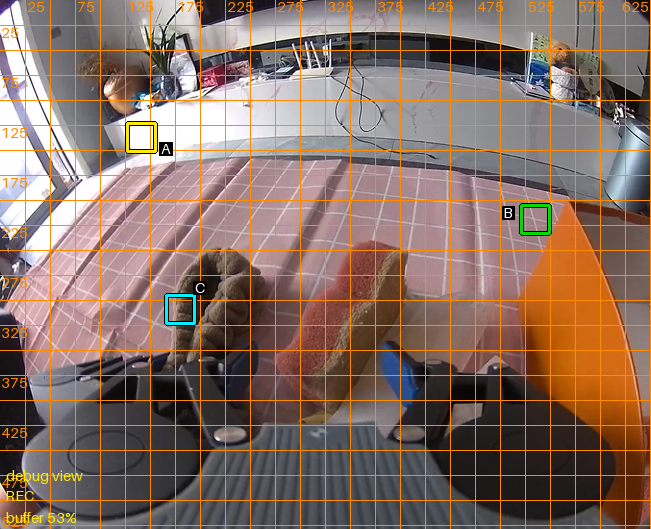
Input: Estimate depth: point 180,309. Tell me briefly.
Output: 22.9 cm.
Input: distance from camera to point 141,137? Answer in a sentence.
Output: It's roughly 163.1 cm from the lens.
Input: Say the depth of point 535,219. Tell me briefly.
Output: 29.4 cm or so.
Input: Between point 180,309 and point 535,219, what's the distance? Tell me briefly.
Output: 38.7 cm or so.
